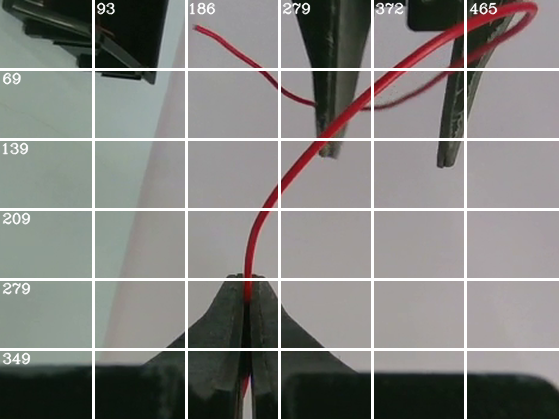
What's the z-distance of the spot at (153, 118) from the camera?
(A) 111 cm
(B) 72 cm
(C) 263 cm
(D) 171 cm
B
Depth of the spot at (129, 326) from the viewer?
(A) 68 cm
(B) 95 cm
A
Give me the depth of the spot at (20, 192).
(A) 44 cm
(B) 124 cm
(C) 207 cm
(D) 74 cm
A
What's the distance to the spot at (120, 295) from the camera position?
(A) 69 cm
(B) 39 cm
A
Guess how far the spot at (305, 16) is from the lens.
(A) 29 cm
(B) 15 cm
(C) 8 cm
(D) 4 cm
B
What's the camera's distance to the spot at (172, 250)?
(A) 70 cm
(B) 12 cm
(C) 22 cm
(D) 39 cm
A
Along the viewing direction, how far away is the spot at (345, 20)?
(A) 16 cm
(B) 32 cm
A
